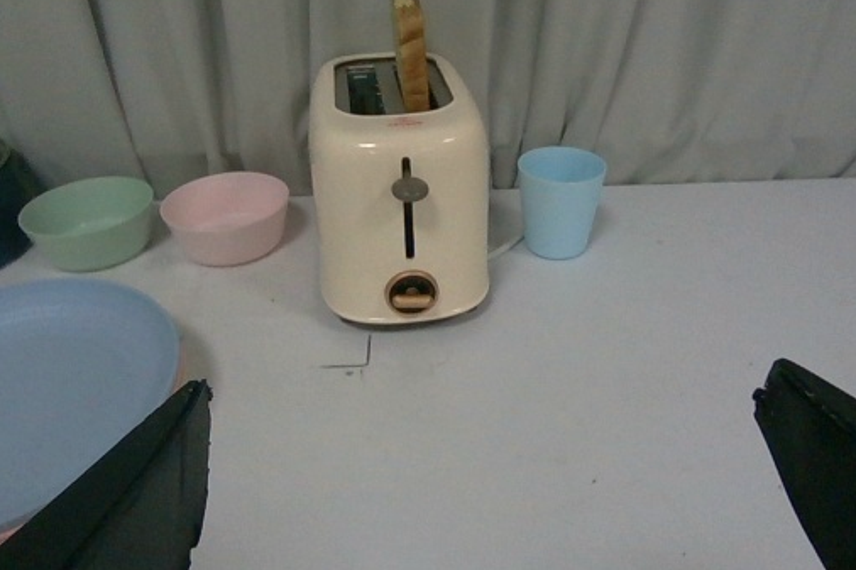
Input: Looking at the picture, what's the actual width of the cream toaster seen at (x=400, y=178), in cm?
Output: 12.7 centimetres
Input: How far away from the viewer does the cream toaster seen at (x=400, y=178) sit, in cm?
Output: 45.5 centimetres
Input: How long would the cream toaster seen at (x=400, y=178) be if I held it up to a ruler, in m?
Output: 0.186 metres
